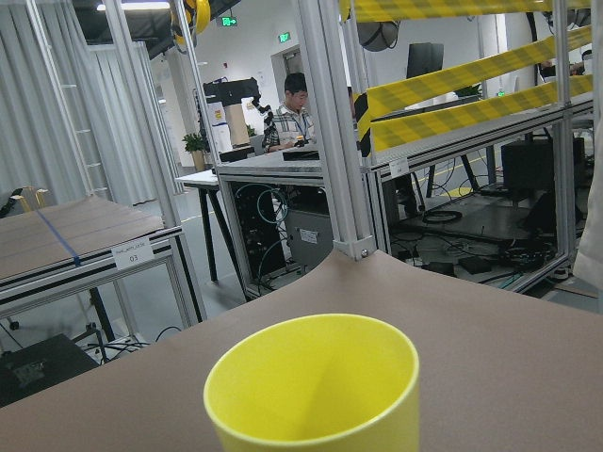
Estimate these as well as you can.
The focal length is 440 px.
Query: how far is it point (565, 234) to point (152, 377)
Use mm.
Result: 2288 millimeters
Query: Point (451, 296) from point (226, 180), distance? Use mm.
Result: 1947 millimeters
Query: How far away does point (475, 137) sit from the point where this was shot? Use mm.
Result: 1624 millimeters
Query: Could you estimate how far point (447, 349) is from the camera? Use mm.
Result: 325 millimeters
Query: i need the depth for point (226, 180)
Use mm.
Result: 2254 millimeters
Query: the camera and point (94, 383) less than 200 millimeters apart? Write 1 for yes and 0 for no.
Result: 0
